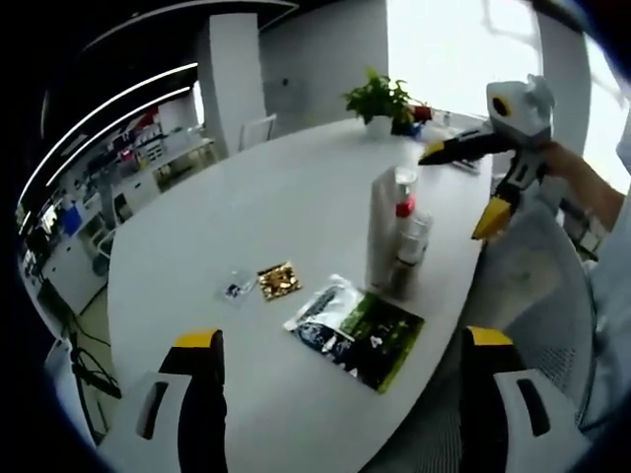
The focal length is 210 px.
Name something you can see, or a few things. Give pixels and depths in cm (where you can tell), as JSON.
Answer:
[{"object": "white table", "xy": [286, 187], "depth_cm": 58.1}, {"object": "small gold packet", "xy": [280, 279], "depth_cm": 33.3}, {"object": "red-and-clear bottle", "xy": [404, 193]}, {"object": "potted plant", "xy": [378, 99], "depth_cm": 82.8}, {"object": "tall white tube", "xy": [382, 229], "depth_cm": 20.9}, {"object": "tiny clear packet", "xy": [237, 289]}]

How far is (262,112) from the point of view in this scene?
227.0cm

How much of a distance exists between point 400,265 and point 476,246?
23.1 centimetres

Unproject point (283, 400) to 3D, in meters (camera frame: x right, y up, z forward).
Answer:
(-0.062, -0.188, 0.189)

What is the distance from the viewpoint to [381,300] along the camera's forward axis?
28.7 cm

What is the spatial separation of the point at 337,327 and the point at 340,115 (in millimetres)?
2706

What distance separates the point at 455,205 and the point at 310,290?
41.2cm

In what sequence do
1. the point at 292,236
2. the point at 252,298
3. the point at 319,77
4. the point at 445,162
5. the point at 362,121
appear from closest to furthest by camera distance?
the point at 445,162, the point at 252,298, the point at 292,236, the point at 362,121, the point at 319,77

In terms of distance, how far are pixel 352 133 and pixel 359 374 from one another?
116.9cm

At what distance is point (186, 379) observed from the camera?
0.632 feet

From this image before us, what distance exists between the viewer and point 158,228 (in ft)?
1.635

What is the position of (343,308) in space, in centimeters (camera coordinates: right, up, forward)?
(1.1, -9.3, 28.2)

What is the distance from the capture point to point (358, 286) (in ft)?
1.027

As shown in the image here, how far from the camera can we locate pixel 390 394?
0.620 ft

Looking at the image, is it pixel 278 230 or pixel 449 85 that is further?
pixel 449 85

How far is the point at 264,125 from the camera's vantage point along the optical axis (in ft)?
3.813

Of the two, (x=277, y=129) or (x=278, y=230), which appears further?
(x=277, y=129)

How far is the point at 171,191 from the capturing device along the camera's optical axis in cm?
72.5
